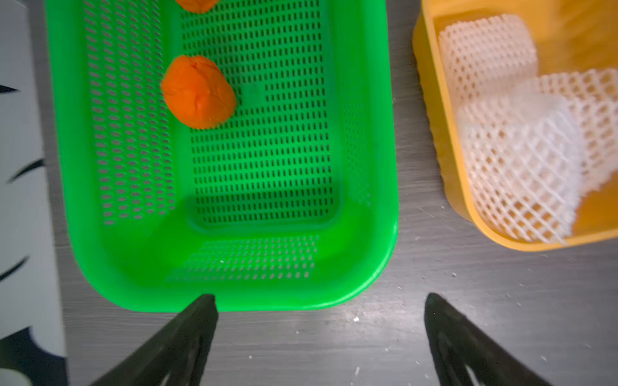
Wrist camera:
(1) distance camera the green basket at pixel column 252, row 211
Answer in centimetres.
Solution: Approx. 25.2 centimetres
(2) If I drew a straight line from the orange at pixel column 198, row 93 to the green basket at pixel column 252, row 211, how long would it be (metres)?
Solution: Approx. 0.125 metres
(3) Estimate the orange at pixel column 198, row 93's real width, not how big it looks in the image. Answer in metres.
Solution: Approx. 0.058 metres
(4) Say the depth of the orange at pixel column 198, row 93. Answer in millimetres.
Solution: Approx. 194 millimetres
